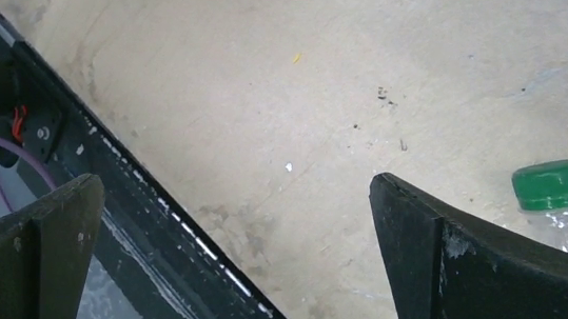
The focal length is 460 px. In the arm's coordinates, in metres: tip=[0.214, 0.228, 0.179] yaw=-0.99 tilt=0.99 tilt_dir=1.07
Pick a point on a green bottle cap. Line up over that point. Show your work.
Green bottle cap: at (552, 184)
Spot straight below the gripper: (395, 145)
Gap right in the picture ≈ 0.084 m
Gap up in the picture ≈ -0.010 m
Picture right, in the arm's axes = (cos(yaw), sin(yaw)) = (cos(-0.99), sin(-0.99)) = (0.549, -0.836)
Picture up, in the arm's axes = (-sin(yaw), cos(yaw)) = (0.836, 0.549)
Move = gap right * picture right + gap up * picture up = 0.084 * (0.549, -0.836) + (-0.010) * (0.836, 0.549) = (0.038, -0.076) m
New position = tip + move = (0.214, 0.228) + (0.038, -0.076) = (0.252, 0.152) m
Distance to move = sqrt(0.038^2 + (-0.076)^2) = 0.085 m
Lined up before the move (within 0.02 m)? 0.085 >= 0.02, so no
